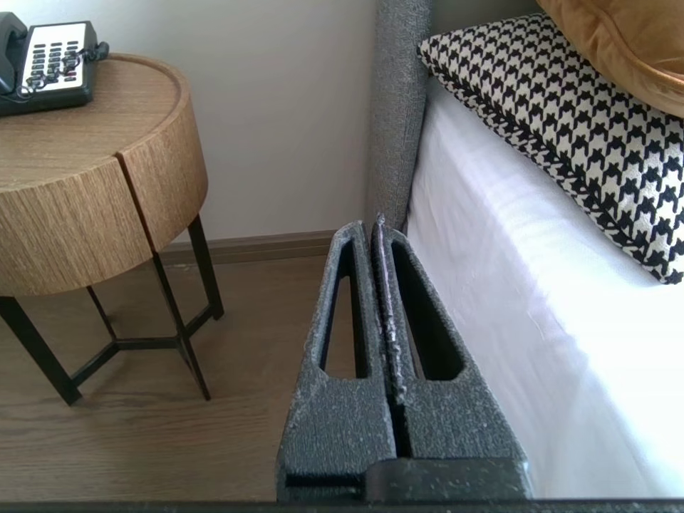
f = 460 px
(1) What distance separates the checked pillow at (x=622, y=157) from the spot at pixel (x=182, y=426) (centimetres)? Answer in a sentence.
Solution: I'd say 87.6 centimetres.
(2) What's the camera depth reading for the phone at (x=30, y=65) (centimetres)? Tell me briefly.
Solution: Roughly 62.2 centimetres.
(3) Camera-to-table at (x=50, y=214) range (centimetres)? Tell me briefly.
Solution: Estimated at 50.1 centimetres.
